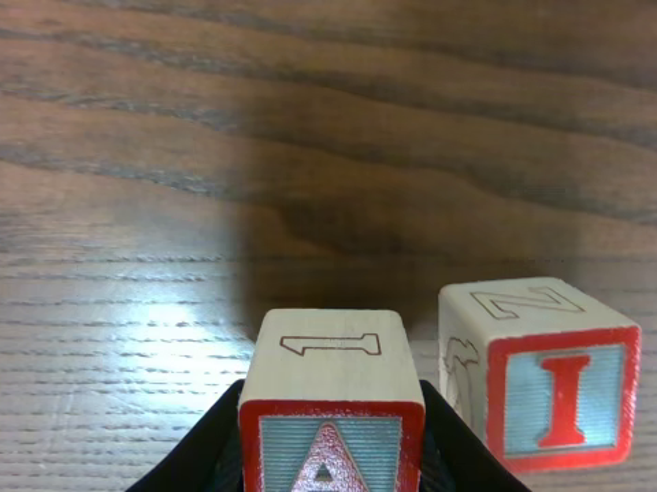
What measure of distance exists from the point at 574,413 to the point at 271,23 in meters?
0.099

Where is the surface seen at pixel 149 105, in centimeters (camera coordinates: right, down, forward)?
(-3.9, -3.1, 9.6)

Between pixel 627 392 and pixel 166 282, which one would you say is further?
pixel 166 282

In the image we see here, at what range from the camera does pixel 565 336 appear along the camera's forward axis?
0.080 meters

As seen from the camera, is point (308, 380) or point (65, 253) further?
point (65, 253)

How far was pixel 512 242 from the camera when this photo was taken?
0.108 m

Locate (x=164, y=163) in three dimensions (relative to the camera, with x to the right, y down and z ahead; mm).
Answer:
(-37, -19, 99)

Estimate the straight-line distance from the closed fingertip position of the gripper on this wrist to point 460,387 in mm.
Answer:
30

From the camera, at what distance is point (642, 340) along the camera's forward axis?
115 mm

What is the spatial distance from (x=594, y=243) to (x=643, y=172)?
2.0 cm

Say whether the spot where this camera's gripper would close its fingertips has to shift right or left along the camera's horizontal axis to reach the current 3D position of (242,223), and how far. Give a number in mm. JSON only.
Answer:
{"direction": "left", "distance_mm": 19}

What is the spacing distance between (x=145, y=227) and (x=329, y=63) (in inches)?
2.18

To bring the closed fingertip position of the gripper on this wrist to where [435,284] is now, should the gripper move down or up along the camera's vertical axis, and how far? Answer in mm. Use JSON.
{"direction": "up", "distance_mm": 24}

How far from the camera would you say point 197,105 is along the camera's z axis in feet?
0.318

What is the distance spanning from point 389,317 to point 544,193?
48 millimetres

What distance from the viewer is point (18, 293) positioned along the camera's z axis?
0.105 m

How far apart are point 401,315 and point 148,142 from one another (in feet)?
0.235

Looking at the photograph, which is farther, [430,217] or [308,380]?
[430,217]

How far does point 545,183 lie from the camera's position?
104 millimetres

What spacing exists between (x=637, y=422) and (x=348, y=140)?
0.362 ft

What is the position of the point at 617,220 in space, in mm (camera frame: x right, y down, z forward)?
(70, -6, 107)

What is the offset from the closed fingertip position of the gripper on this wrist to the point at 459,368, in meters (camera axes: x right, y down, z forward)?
(0.029, -0.008, 0.000)

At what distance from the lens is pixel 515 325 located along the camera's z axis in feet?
0.273

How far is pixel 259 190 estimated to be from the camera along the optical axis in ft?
0.334

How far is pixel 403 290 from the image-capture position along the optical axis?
0.109m
